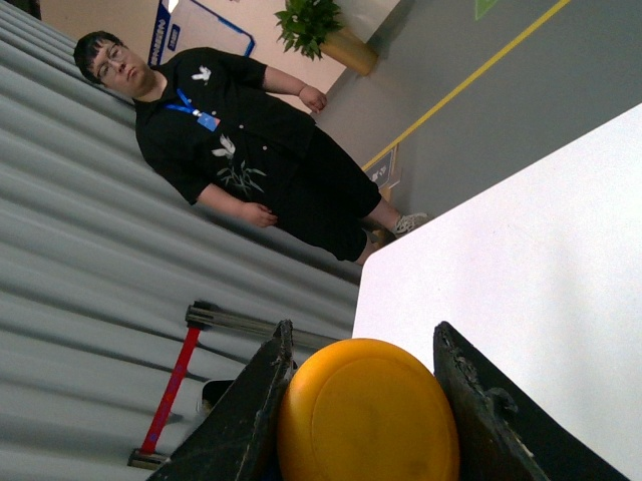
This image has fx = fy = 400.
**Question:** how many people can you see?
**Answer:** there's one person in view.

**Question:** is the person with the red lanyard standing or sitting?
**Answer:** they're standing, but the lanyard is blue, not red.

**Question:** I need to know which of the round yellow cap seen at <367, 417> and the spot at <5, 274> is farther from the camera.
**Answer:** spot at <5, 274>

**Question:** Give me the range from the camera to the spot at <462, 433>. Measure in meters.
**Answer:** 0.079

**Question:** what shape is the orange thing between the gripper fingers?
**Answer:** round, like a ball

